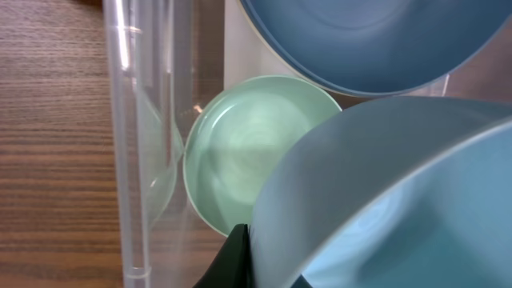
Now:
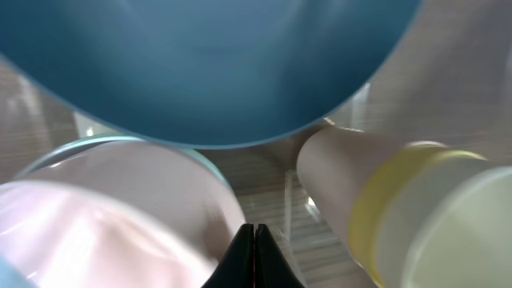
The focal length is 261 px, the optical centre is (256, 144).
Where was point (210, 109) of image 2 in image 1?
[341, 70]
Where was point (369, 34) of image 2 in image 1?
[478, 19]
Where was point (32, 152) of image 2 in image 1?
[185, 95]
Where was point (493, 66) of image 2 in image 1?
out of view
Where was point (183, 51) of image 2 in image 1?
[321, 24]
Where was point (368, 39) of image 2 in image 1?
[477, 23]
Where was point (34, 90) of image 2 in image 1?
[199, 45]
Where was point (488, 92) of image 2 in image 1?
out of view
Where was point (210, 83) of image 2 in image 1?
[338, 51]
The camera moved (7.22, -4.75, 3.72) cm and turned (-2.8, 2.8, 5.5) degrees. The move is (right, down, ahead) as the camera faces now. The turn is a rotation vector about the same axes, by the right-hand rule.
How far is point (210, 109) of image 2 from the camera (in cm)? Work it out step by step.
In image 1: (341, 70)
Lens distortion: small
Without the rotation = (341, 70) rotated by (2.8, -2.8, -5.5) degrees = (320, 50)
Parallax in x = 320 - 210 = 110 px
Pixels from centre = 320 - 256 = 64 px
Depth = (focal length · move right - pixels from centre · move ahead) / parallax = (261 · 7.22 - 64 · 3.72) / 110 = (1884.42 - 238.08) / 110 = 1646.34 / 110 = 15.0 cm
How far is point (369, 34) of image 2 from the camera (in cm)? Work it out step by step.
In image 1: (478, 19)
Lens distortion: small
Without the rotation = (478, 19) rotated by (2.8, -2.8, -5.5) degrees = (449, -12)
Parallax in x = 449 - 369 = 80 px
Pixels from centre = 449 - 256 = 193 px
Depth = (focal length · move right - pixels from centre · move ahead) / parallax = (261 · 7.22 - 193 · 3.72) / 80 = (1884.42 - 717.96) / 80 = 1166.46 / 80 = 14.6 cm
